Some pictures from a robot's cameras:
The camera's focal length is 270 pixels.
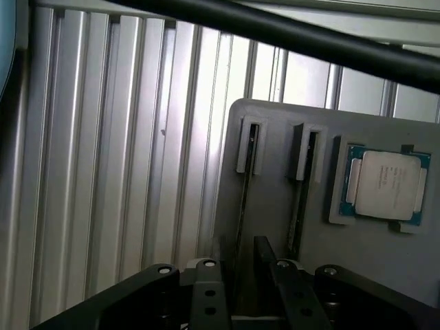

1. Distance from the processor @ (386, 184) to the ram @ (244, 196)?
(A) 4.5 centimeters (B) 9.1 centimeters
(B) 9.1 centimeters
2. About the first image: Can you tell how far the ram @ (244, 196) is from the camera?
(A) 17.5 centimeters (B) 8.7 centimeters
(A) 17.5 centimeters
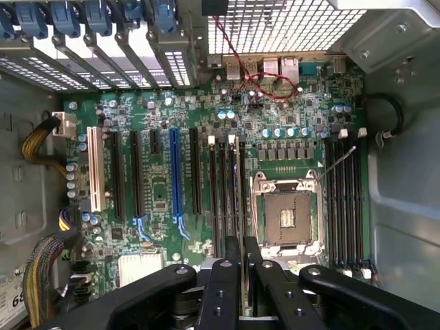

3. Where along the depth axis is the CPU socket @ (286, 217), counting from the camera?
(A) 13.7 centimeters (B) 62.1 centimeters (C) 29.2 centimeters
(C) 29.2 centimeters
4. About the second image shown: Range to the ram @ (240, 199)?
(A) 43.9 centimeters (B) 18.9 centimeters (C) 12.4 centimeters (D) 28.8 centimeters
(D) 28.8 centimeters
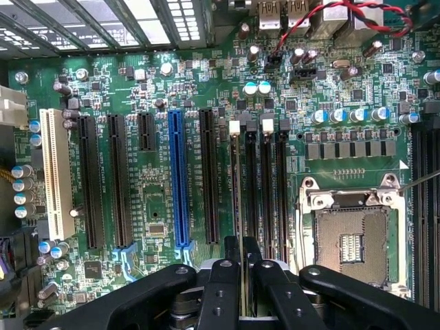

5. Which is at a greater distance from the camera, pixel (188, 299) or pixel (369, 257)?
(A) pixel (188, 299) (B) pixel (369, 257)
(B) pixel (369, 257)
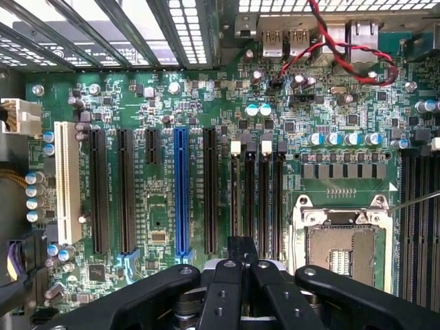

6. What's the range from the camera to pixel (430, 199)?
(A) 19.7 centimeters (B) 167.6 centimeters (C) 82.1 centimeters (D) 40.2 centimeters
(A) 19.7 centimeters
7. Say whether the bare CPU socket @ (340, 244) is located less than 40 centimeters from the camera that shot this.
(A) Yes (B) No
(A) Yes
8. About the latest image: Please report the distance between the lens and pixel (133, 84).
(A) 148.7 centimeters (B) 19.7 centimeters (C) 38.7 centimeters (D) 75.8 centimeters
(B) 19.7 centimeters
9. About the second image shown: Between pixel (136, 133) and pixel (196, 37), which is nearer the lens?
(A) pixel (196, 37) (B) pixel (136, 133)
(A) pixel (196, 37)
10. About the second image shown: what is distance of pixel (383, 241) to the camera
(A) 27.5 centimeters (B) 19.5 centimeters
(A) 27.5 centimeters
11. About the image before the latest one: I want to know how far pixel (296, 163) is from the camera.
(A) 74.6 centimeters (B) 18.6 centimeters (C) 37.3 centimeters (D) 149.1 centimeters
(B) 18.6 centimeters
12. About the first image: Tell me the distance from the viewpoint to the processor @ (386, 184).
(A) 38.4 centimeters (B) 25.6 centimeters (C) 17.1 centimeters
(C) 17.1 centimeters
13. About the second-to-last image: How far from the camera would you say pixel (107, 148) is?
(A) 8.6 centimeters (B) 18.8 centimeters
(B) 18.8 centimeters
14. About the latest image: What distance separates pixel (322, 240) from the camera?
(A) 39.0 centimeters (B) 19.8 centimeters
(B) 19.8 centimeters
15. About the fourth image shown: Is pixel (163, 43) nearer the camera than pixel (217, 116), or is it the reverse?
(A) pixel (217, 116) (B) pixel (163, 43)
(B) pixel (163, 43)
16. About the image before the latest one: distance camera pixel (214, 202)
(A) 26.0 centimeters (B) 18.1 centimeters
(B) 18.1 centimeters
